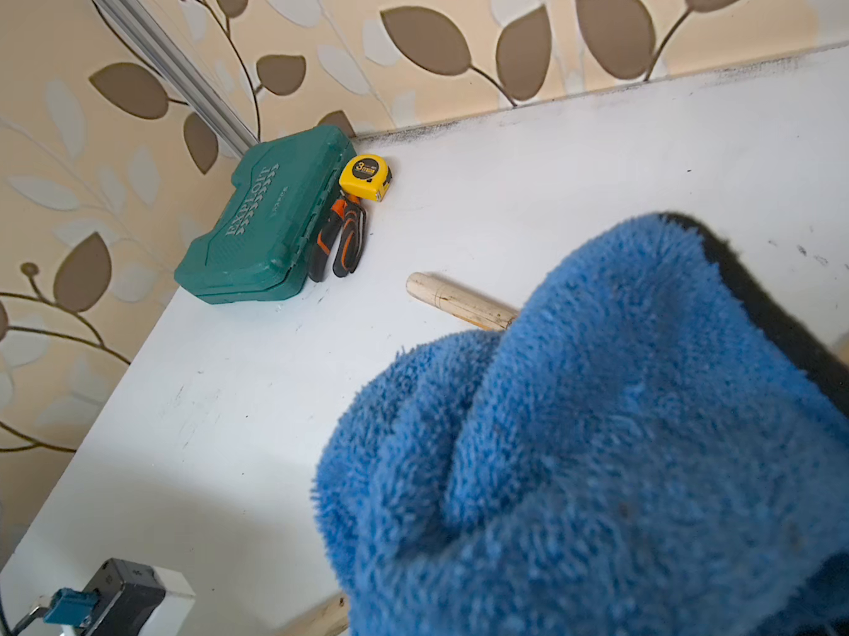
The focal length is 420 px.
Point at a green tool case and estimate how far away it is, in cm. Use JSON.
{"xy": [249, 260], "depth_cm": 50.3}
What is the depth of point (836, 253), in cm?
30.6
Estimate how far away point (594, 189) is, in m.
0.425
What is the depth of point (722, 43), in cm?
42.9
